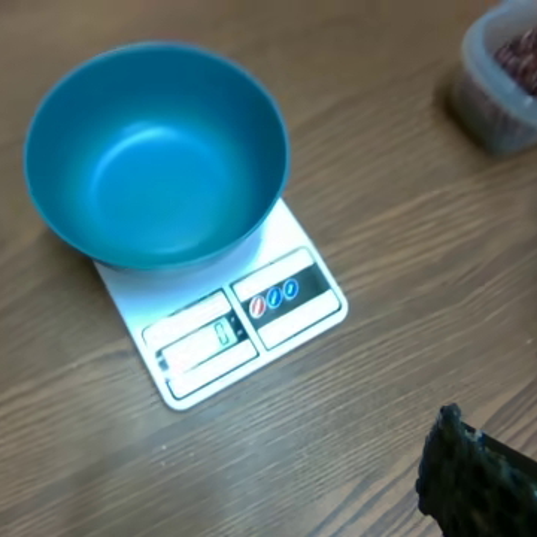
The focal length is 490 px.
Would you say the white scale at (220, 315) is left or right of the gripper?

I'd say right.

How much further along its pointing direction must the tool tip go to reach the level of the blue bowl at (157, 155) (metres)?

Still 0.305 m.

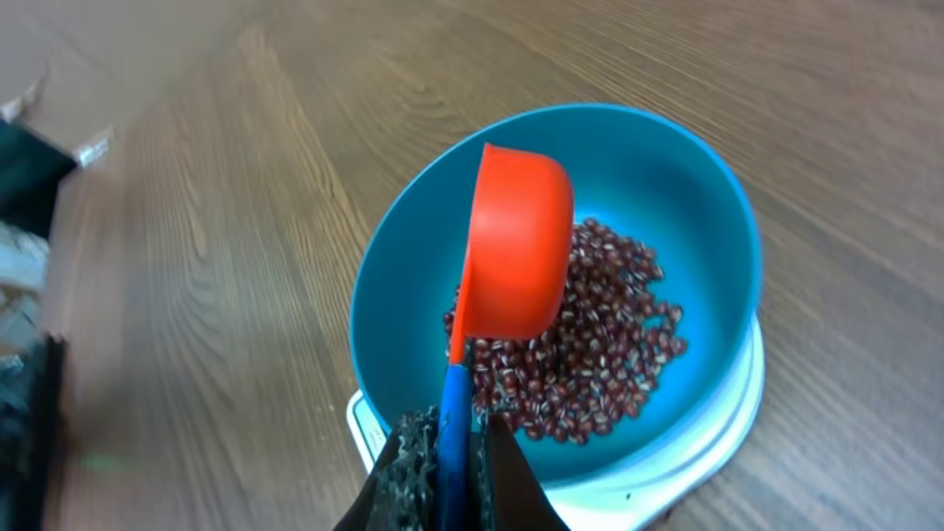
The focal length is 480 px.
Would you say the scoop is left or right of the gripper?

I'd say right.

How much further along its pointing direction must the tool tip go to reach the level of the scoop (metres)?

Still 0.059 m.

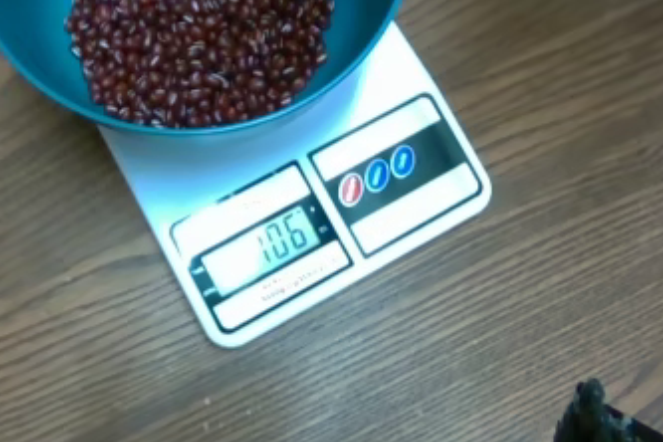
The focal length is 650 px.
Would you say the display at (279, 239) is left or right of the gripper?

I'd say right.

How much further along its pointing direction must the tool tip go to reach the level of the display at (279, 239) (metres)?

Still 0.190 m.

